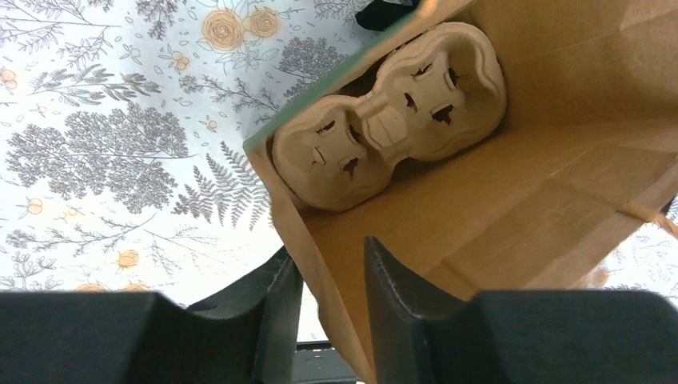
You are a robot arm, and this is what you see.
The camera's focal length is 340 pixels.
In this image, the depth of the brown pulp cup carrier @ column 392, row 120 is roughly 31 cm.
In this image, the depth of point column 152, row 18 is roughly 32 cm.
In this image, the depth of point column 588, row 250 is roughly 16 cm.
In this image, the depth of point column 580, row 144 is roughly 23 cm.
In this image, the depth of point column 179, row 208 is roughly 35 cm.
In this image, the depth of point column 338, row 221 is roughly 32 cm.
